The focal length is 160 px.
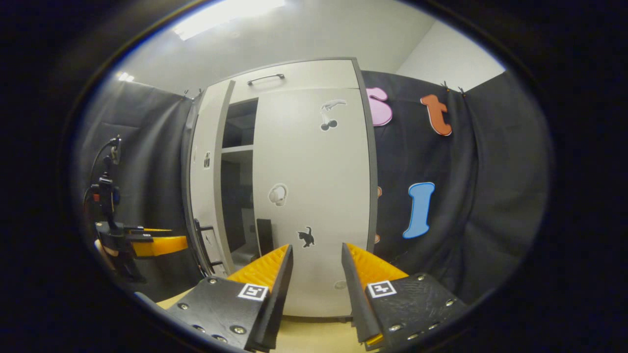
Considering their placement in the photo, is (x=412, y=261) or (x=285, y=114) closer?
(x=285, y=114)

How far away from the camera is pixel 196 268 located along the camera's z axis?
28.65 inches

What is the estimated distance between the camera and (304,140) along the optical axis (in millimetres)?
336

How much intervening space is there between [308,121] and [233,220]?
0.546 meters

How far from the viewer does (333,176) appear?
12.91 inches

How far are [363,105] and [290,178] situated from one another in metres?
0.259

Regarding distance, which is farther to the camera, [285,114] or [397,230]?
[397,230]

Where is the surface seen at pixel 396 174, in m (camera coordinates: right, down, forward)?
(0.350, -0.029, 0.609)

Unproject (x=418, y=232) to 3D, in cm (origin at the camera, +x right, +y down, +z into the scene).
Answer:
(50.7, 29.0, 61.7)

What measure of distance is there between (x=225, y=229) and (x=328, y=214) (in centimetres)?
45.9

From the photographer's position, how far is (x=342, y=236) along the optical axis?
32.6 cm

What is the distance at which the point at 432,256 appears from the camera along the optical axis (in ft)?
2.000

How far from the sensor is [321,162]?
331 millimetres

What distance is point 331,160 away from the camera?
1.078ft

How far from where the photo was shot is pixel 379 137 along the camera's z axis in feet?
2.012

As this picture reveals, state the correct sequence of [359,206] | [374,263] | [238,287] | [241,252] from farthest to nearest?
1. [241,252]
2. [359,206]
3. [374,263]
4. [238,287]

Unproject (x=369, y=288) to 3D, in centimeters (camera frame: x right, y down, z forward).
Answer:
(3.0, 6.6, 6.3)

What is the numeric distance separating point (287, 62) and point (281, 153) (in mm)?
347

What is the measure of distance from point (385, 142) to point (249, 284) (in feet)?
2.256

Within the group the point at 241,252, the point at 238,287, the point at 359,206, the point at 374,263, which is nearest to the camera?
the point at 238,287

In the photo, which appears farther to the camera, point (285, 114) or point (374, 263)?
point (285, 114)

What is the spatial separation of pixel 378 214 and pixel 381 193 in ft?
0.348

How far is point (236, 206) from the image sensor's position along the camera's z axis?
0.626 metres
